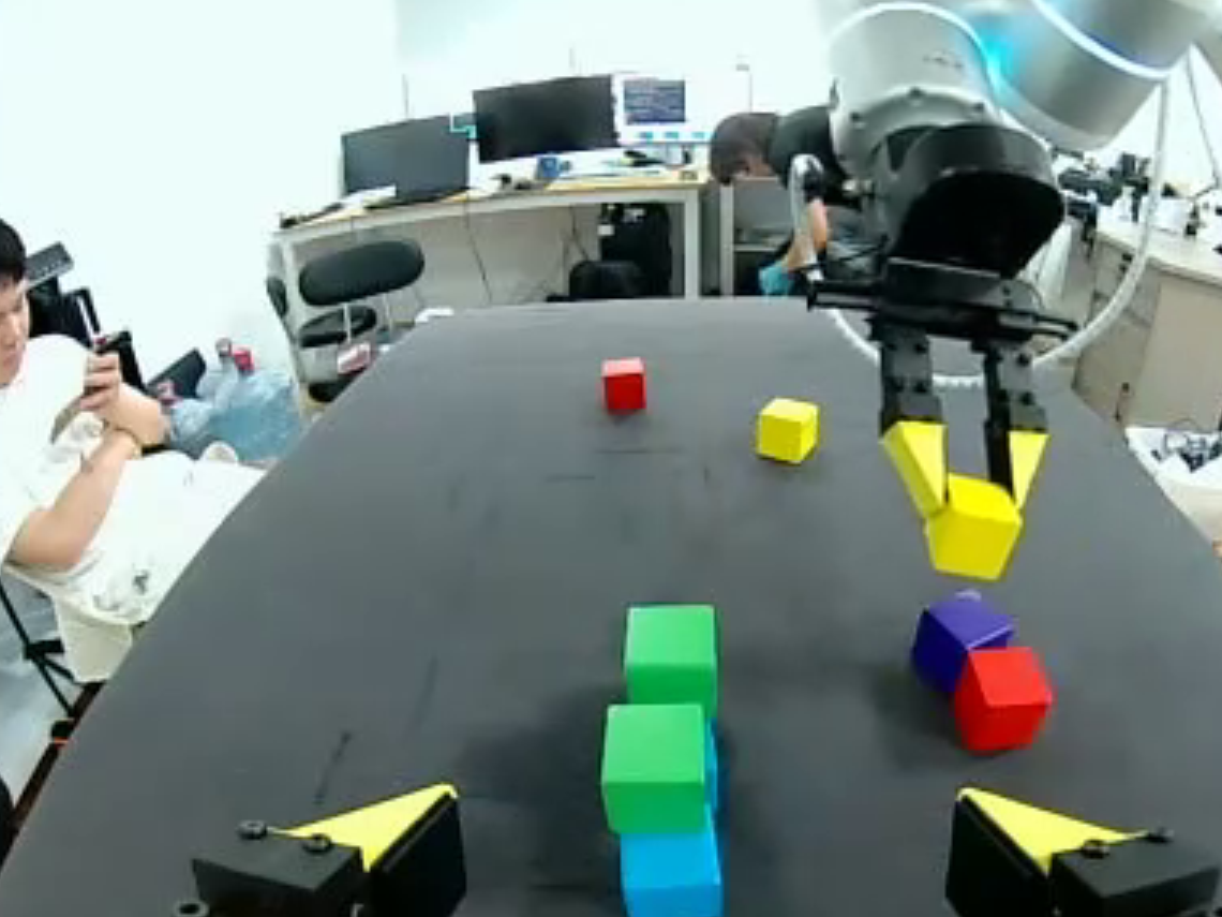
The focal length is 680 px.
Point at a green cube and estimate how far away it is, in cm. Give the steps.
Pixel: (654, 748)
Edge pixels: (602, 770), (705, 770)
Apparent size = 705 - 602 = 103 px
Physical size ~ 2.9 cm
Distance = focal length * physical size / apparent size = 680 * 2.9 / 103 = 19.1 cm
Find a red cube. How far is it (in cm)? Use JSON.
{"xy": [1004, 690], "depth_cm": 24.3}
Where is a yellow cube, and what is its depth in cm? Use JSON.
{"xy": [789, 426], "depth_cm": 42.7}
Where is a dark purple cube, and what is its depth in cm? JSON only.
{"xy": [963, 625], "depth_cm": 27.2}
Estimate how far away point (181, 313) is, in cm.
182.8
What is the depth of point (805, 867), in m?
0.219
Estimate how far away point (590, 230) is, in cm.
251.3
